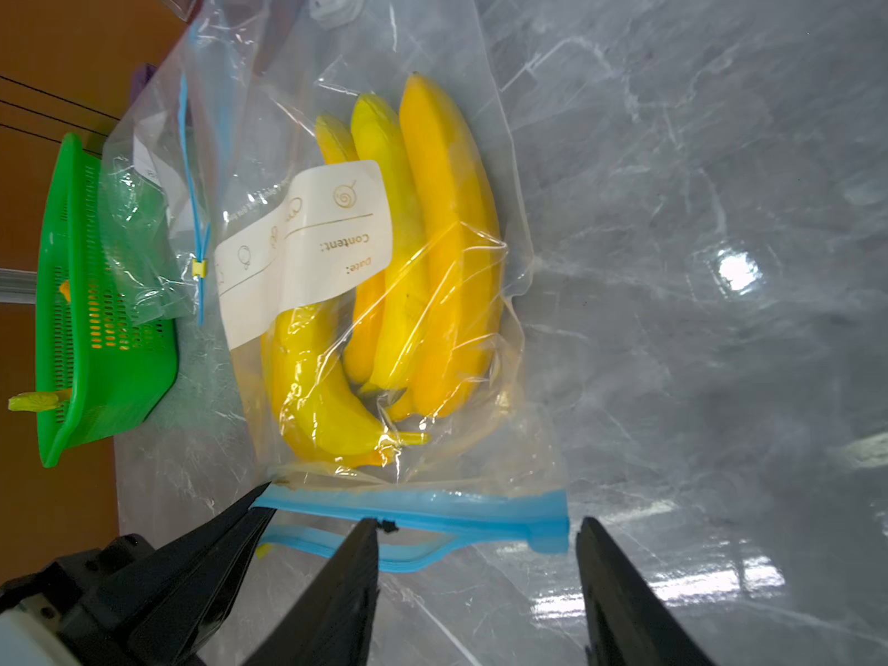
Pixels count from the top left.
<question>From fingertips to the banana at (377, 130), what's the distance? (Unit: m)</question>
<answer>That's about 0.183 metres.</answer>
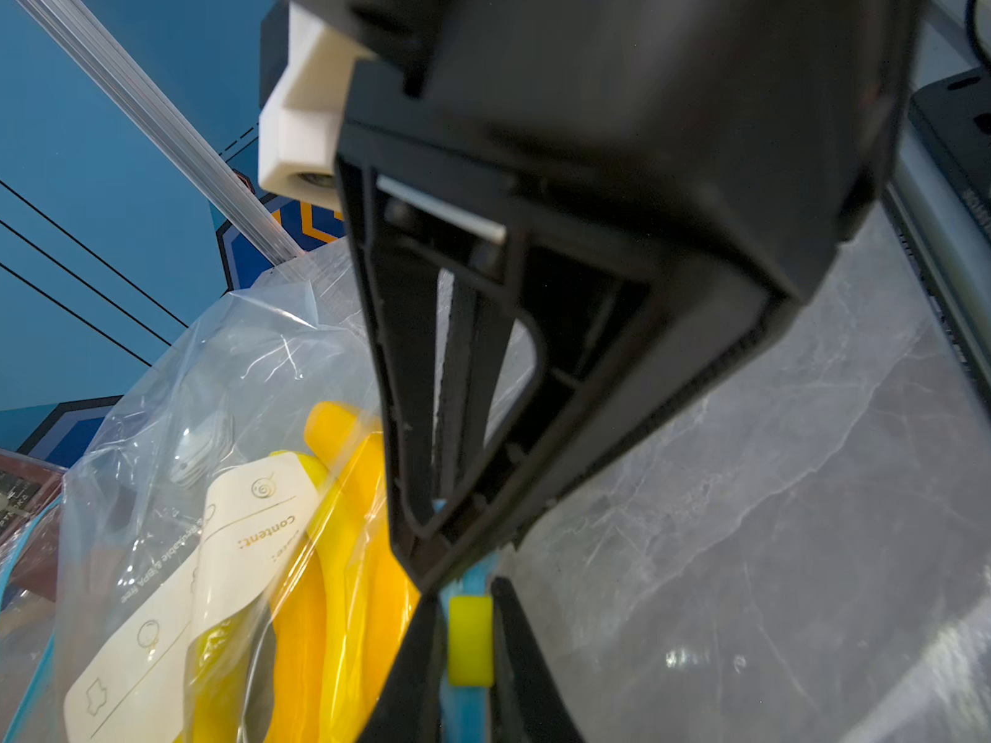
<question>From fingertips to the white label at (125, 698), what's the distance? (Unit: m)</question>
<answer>That's about 0.152 metres.</answer>
